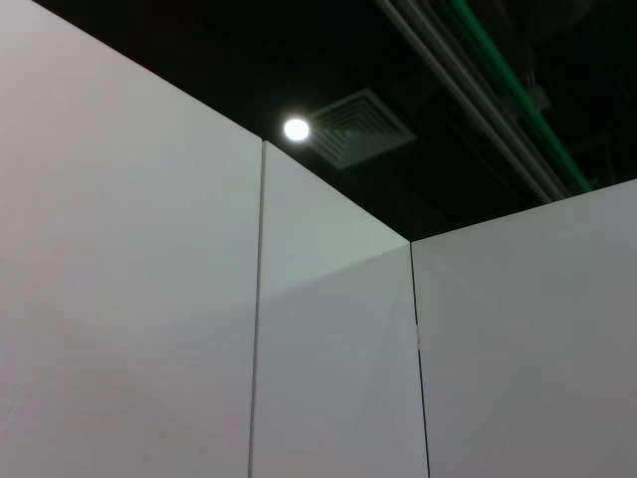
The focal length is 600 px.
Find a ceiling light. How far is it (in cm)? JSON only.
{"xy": [295, 127], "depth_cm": 348.0}
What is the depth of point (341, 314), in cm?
87.7
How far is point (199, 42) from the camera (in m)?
2.76
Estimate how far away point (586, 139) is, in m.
4.33
